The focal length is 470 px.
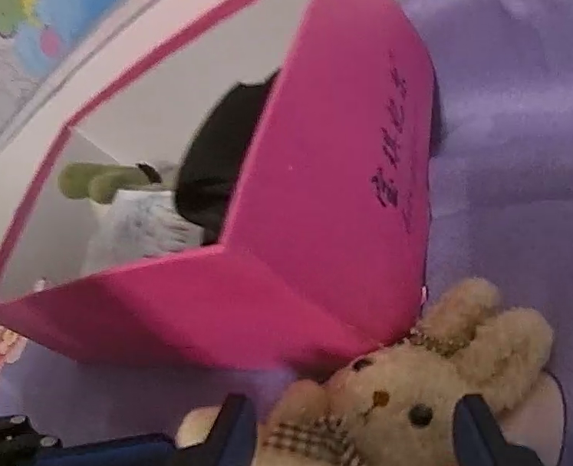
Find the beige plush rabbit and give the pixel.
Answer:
(378, 460)

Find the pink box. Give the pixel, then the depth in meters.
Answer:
(294,237), 0.129 meters

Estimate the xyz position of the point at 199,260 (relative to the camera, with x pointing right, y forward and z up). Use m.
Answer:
(-0.022, 0.119, -0.007)

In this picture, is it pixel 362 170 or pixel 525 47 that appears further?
pixel 525 47

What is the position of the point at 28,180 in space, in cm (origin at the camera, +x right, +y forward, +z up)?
(-37.7, 61.4, 8.6)

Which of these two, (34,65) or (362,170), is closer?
(362,170)

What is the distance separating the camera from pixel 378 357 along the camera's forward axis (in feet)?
0.46

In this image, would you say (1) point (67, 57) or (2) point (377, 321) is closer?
(2) point (377, 321)

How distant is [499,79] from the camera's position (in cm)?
22.6

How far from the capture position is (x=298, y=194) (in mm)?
133

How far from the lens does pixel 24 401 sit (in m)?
0.37

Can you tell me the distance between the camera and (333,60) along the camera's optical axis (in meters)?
0.16

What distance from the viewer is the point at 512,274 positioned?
6.37 inches

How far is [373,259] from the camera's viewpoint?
6.22 inches

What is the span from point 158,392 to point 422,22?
25.0cm

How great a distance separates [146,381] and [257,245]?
7.25 inches

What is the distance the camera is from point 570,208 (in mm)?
163

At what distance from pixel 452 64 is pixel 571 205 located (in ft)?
0.37

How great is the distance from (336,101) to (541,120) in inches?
4.61
